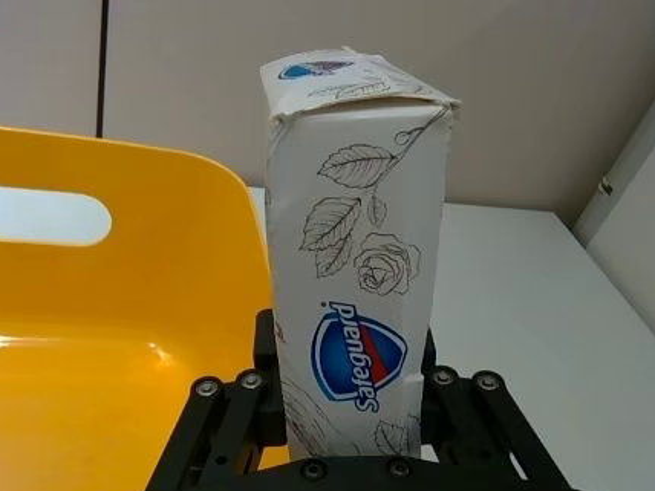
### Depth of point 580,11 from the viewer?
Roughly 0.462 meters.

### Say the depth of point 374,419.
Roughly 0.137 meters.

### Work out whether point 80,45 or point 611,97 is the more distant one.
Point 611,97.

### Compute the norm of the vector from point 80,45 to point 374,419.
Roughly 0.356 meters.

